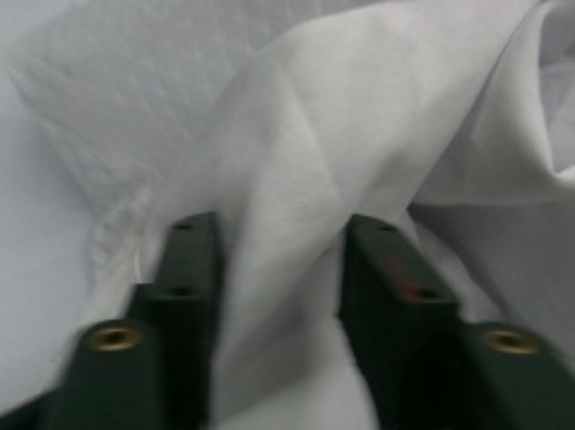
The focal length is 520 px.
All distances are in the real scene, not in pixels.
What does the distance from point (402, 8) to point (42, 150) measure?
0.132 metres

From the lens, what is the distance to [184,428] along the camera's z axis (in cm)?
7.5

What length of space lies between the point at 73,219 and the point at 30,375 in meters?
0.056

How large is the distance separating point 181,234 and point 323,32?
0.153 ft

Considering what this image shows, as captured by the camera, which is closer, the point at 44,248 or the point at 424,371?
the point at 424,371

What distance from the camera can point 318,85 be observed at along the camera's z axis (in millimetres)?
98

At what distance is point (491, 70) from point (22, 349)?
0.125 metres

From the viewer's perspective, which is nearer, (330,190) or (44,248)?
(330,190)

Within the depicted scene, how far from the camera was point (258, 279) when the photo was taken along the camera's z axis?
9.2cm

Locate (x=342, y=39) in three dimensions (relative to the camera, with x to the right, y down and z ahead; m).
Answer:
(0.010, -0.033, 0.101)

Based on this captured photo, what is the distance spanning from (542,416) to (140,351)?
0.149 ft

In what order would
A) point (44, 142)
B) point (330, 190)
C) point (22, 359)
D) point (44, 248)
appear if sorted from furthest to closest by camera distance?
1. point (44, 142)
2. point (44, 248)
3. point (22, 359)
4. point (330, 190)

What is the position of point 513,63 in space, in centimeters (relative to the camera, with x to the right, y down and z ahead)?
(4.5, -3.0, 11.1)

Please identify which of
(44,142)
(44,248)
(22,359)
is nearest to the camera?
(22,359)

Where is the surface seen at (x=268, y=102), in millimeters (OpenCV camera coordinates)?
(-4, -21, 99)

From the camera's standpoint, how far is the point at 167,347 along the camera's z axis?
7.3 cm

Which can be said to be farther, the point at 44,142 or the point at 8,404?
the point at 44,142

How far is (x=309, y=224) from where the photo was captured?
0.096 metres

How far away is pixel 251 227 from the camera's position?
0.093 m

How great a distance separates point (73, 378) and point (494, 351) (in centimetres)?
5.1

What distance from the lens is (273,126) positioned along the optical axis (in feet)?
0.317

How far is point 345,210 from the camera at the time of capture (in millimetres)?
100

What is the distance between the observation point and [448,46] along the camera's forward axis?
0.107m
